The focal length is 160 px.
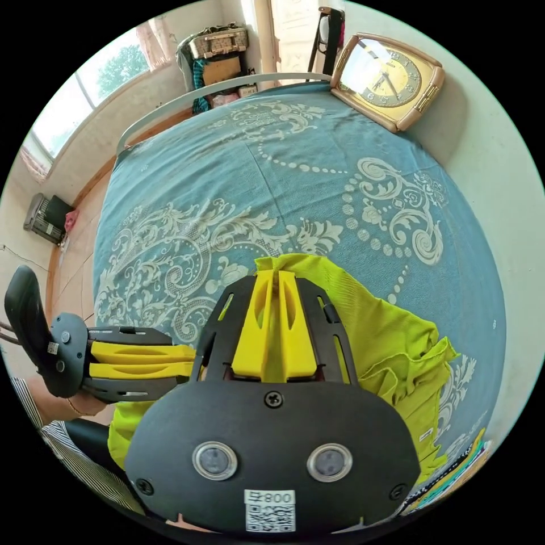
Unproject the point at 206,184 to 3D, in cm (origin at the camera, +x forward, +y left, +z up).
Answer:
(28.7, 14.3, 19.5)

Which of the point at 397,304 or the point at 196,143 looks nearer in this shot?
the point at 397,304

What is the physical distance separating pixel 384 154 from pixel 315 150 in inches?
7.98

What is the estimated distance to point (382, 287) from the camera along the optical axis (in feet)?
0.716

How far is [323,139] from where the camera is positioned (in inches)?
12.08

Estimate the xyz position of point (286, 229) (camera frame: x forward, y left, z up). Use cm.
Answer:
(25.1, -1.9, 7.7)

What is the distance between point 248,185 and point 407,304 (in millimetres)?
359

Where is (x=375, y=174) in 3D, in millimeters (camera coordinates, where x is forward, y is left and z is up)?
(272, -228, 231)

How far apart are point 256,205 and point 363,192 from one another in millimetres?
212

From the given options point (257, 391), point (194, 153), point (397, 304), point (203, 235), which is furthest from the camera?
point (194, 153)

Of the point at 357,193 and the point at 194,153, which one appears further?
the point at 194,153

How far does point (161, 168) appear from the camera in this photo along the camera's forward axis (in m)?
0.319

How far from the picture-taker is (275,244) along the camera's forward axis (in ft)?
0.808

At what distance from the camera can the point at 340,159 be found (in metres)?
0.286

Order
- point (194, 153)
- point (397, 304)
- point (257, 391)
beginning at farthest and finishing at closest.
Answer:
point (194, 153) → point (397, 304) → point (257, 391)

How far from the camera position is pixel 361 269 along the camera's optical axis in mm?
228

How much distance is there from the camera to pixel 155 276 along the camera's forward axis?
0.245 meters

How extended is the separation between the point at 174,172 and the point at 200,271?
0.969 feet

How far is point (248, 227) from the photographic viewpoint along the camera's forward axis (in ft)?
0.841

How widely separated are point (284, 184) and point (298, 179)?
3.1cm

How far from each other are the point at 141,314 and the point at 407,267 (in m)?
0.486

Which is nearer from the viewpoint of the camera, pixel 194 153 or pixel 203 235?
pixel 203 235

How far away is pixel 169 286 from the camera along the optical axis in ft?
0.787
